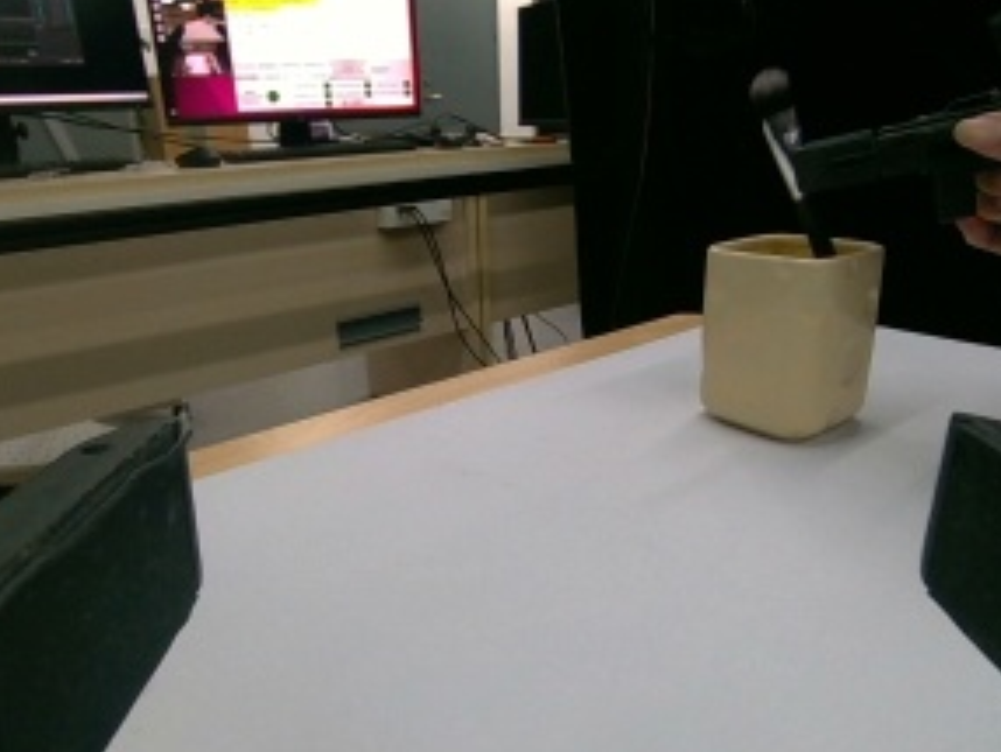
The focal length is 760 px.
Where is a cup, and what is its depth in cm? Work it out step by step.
Pixel: (789, 302)
Endpoints: (705, 329), (872, 344)
Span in pixels = √((872 - 705)² + (344 - 329)²) = 168 px
True span ≈ 9.7 cm
Distance from the camera = focal length · true span / span in pixels = 760 · 9.7 / 168 = 43.9 cm
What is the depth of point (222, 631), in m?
0.309
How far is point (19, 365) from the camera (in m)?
1.294
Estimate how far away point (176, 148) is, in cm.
186.6
